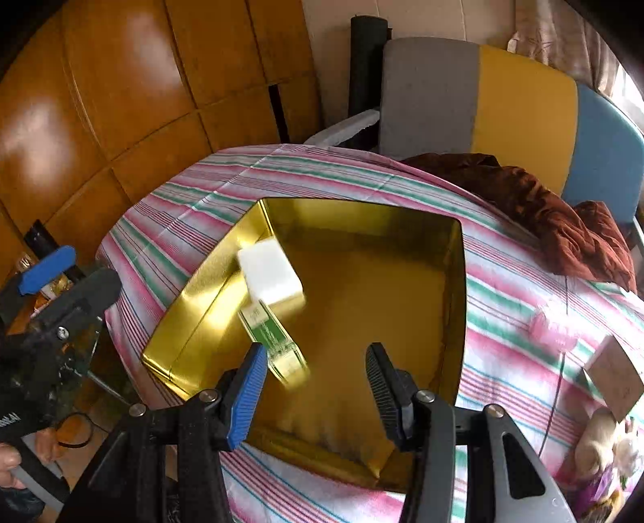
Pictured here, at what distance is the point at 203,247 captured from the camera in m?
0.380

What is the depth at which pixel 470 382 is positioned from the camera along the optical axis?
7.21 inches

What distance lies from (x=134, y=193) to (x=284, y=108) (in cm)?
79.5

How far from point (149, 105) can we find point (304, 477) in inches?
39.98

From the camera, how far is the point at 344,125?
0.762m

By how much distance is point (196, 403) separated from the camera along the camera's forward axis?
0.212 feet

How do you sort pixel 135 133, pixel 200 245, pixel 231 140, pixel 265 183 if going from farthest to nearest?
pixel 231 140 > pixel 135 133 > pixel 265 183 > pixel 200 245

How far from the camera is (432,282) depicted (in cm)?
26.8

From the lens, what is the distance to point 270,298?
272mm

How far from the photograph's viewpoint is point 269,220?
37.2cm

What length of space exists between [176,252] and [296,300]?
0.261 meters

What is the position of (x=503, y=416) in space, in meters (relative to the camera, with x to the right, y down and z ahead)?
(0.062, 0.050, 0.054)

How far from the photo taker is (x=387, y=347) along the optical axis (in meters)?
0.225

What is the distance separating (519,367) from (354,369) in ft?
0.585

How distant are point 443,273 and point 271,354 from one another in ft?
0.701

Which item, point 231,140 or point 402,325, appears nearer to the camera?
point 402,325

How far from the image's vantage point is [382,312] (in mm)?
252

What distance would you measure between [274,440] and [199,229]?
378mm

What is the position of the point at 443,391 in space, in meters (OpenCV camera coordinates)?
(0.100, 0.103, 0.163)

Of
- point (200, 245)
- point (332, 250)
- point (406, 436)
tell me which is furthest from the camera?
point (200, 245)

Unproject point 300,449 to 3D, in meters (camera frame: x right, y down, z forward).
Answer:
(-0.017, 0.157, 0.165)

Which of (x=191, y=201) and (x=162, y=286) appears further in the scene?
(x=191, y=201)

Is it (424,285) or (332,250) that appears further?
(332,250)
